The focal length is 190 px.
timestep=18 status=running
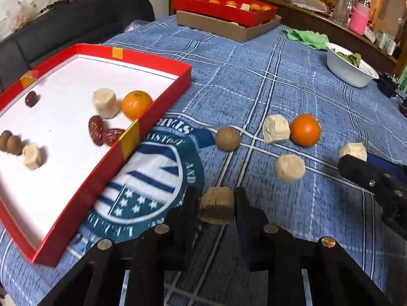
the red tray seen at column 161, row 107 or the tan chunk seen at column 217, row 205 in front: the tan chunk
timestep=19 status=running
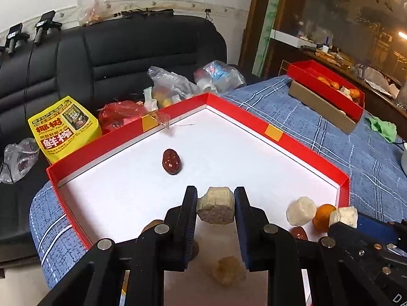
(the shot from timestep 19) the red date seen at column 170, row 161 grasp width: 2.0 centimetres
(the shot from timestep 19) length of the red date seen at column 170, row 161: 2.8 centimetres
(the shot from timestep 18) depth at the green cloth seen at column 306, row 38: 44.5 centimetres
